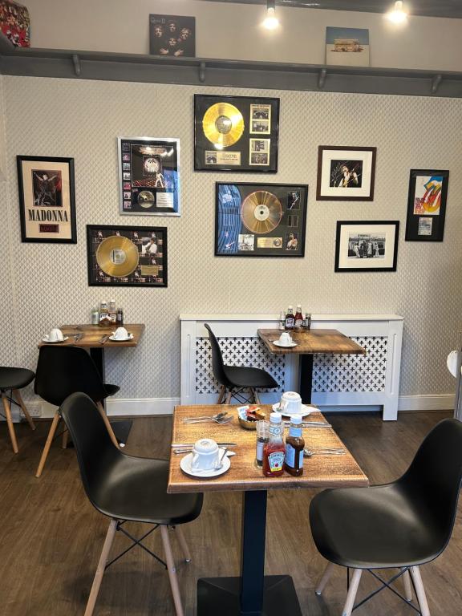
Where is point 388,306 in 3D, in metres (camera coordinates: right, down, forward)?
(1.38, -0.01, 4.04)

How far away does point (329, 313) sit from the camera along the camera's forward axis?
13.1 ft

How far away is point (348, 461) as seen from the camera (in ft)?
5.43

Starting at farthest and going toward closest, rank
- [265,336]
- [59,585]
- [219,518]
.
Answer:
[265,336] → [219,518] → [59,585]

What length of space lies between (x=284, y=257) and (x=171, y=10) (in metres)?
2.08

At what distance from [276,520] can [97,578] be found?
108cm

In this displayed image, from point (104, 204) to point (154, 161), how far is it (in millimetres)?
525

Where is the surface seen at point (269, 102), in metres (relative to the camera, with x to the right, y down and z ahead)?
(0.30, -1.64, 3.68)

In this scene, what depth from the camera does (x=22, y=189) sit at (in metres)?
3.58

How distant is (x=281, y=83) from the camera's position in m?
3.68

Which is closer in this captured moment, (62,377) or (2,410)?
(62,377)

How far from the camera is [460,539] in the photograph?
7.92 ft

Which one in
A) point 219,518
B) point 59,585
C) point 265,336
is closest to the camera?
point 59,585

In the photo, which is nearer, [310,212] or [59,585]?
[59,585]

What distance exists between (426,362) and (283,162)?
7.12ft

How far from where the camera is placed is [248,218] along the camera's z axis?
12.5 feet

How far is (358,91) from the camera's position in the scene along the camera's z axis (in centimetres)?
375

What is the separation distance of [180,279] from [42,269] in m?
1.10

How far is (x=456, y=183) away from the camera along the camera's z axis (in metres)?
3.94

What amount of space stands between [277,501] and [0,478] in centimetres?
173

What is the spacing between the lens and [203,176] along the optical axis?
3.72 metres

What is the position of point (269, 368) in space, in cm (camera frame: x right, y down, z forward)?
(33, 51, 388)
